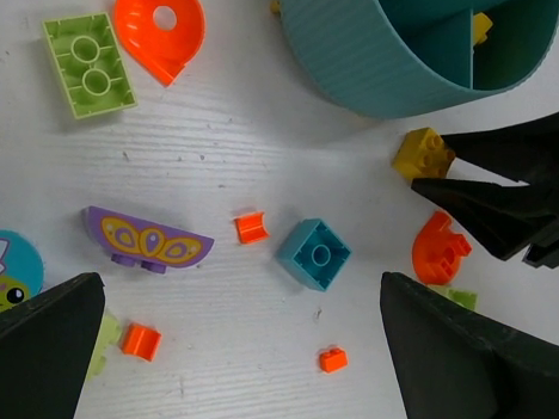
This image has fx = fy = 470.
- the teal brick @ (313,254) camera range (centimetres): 28
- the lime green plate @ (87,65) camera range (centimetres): 23
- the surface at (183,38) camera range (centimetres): 25
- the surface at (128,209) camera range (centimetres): 25
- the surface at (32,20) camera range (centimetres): 23
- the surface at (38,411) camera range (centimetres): 10
